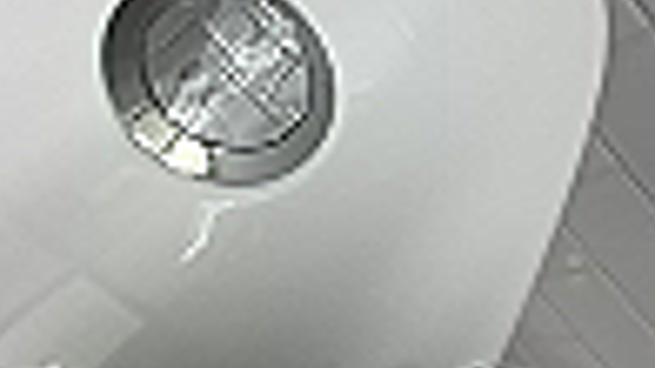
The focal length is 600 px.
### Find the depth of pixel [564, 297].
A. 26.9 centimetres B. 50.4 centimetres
B. 50.4 centimetres

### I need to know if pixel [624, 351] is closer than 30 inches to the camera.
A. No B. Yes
B. Yes

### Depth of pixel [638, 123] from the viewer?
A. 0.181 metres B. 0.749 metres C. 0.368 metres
C. 0.368 metres

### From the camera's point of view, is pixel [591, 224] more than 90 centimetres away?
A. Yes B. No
B. No

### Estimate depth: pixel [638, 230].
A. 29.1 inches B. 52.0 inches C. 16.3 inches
C. 16.3 inches

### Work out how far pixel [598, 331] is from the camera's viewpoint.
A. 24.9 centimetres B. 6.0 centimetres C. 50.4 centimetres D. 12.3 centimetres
C. 50.4 centimetres

